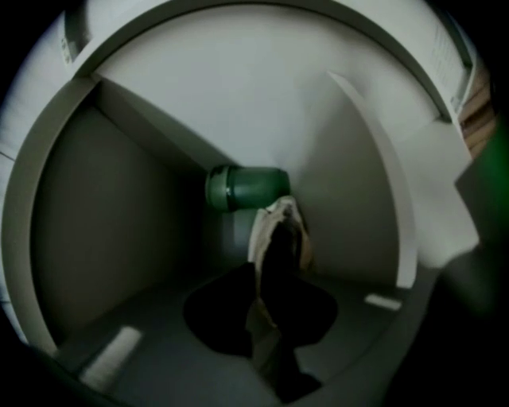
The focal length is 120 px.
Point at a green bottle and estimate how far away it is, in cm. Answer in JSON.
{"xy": [246, 187], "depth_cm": 19.1}
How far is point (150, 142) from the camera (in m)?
0.127
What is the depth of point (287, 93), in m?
0.092
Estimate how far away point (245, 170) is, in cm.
20.2
